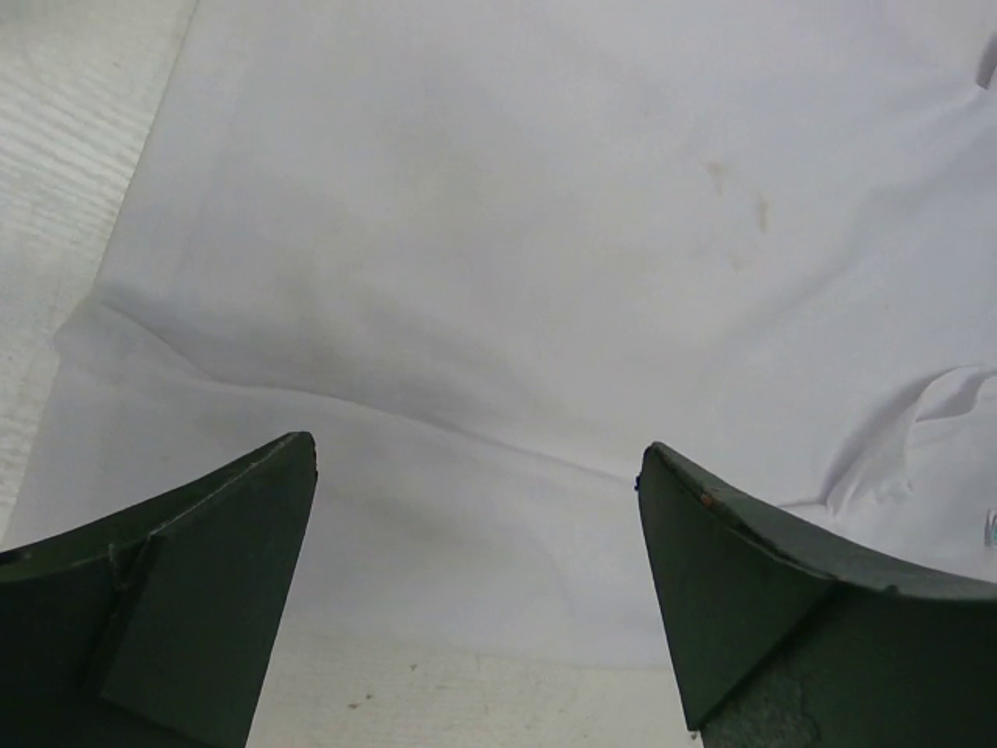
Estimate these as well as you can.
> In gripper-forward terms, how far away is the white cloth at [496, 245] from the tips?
about 4.1 inches
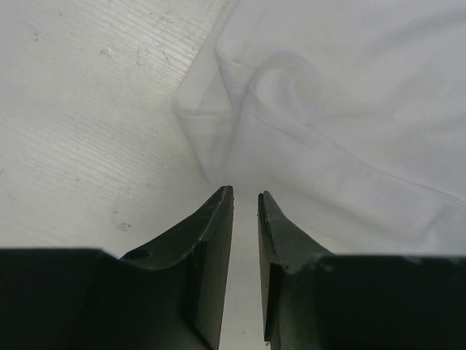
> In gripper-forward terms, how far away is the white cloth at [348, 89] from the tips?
about 4.7 inches
